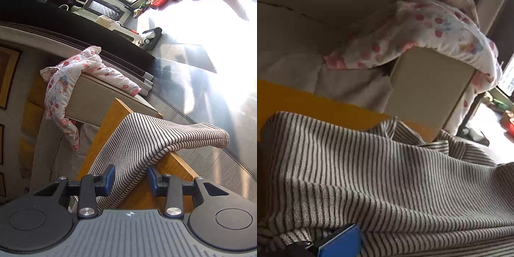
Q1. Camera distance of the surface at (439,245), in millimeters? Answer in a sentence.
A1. The depth is 172 mm.

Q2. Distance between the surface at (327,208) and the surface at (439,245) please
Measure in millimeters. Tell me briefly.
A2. Around 82 mm.

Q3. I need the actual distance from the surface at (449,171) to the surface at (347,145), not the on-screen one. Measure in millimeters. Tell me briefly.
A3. Estimated: 105 mm.

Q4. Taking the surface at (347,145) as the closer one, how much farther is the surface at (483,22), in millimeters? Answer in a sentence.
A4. The surface at (483,22) is 830 mm farther back.

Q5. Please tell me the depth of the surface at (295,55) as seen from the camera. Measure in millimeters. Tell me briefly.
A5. Roughly 748 mm.

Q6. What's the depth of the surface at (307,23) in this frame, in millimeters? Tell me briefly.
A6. Around 1039 mm.

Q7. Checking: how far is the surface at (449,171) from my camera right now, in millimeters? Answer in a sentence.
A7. I'd estimate 251 mm.

